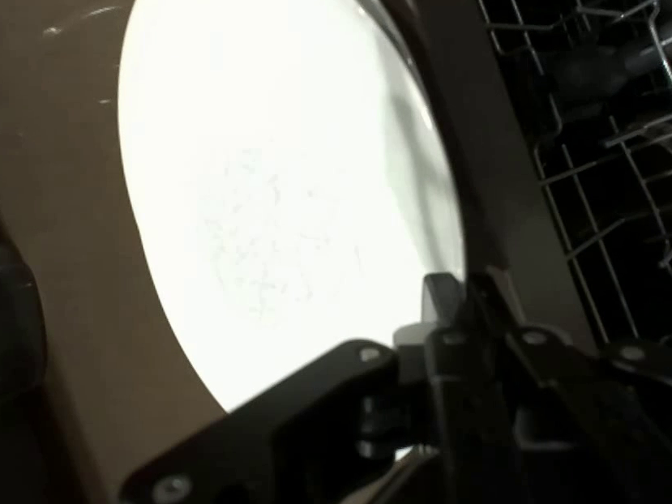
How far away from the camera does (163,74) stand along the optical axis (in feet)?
0.850

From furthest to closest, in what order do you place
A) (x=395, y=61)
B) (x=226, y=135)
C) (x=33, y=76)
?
(x=33, y=76) > (x=226, y=135) > (x=395, y=61)

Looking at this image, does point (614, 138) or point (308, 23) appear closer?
point (308, 23)

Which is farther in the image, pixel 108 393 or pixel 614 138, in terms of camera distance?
pixel 108 393

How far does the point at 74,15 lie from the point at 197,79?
0.160 meters

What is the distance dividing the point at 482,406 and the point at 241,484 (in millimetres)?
40

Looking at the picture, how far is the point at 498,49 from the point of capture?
41.2 centimetres

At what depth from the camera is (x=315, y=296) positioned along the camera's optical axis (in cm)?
23.6

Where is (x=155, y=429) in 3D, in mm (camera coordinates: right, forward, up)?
(-132, 440, -130)

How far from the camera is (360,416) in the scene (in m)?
0.118

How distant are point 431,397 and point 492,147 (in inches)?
5.06

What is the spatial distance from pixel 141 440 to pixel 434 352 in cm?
39.8

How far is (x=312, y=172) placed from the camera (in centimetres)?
21.9

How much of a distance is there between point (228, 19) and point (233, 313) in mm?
124

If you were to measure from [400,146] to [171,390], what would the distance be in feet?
0.924

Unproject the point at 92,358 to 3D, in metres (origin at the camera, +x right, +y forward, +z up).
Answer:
(-0.195, 0.484, -0.086)

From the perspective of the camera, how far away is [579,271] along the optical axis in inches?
16.30

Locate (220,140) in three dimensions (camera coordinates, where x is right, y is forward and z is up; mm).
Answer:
(-48, 249, 46)

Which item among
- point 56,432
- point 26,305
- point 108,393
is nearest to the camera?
point 108,393

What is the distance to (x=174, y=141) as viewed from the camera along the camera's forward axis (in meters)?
0.269

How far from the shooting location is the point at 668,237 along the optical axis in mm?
452

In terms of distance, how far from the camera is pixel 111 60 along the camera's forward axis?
0.339 meters
